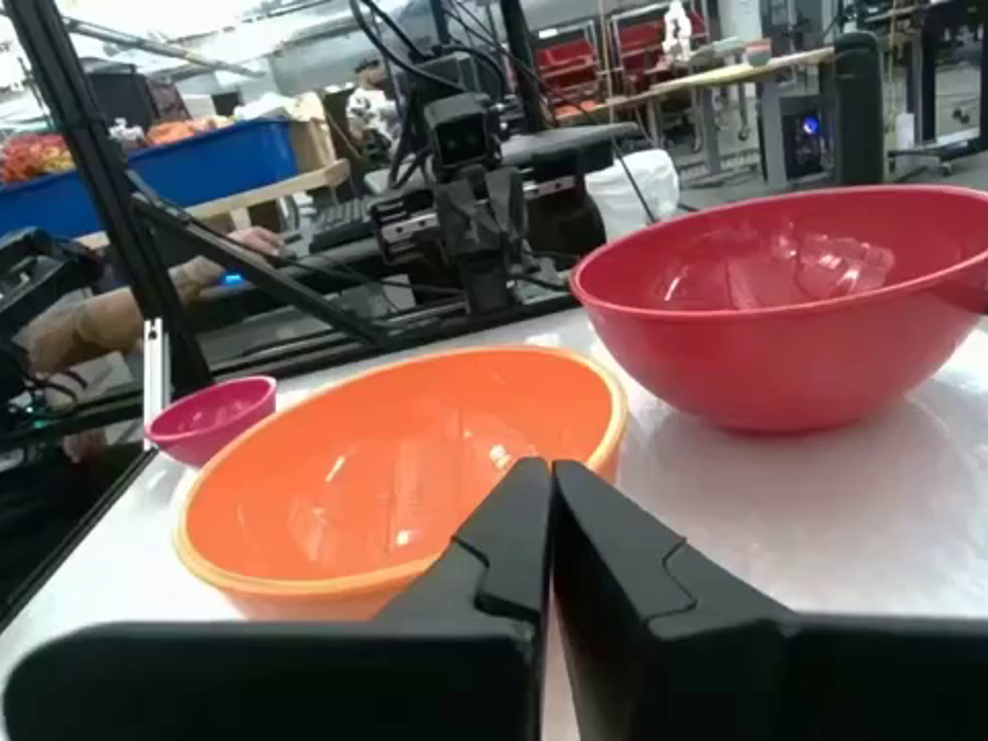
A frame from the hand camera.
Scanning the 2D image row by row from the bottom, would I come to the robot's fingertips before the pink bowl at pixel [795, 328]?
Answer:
Yes.
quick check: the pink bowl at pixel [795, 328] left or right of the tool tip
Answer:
Right.
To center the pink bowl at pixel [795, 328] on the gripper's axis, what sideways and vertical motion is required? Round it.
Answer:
Right: 15 centimetres; down: 4 centimetres.
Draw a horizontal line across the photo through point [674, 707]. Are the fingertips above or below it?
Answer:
Above.
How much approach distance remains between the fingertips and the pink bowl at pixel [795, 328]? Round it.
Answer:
22 centimetres.
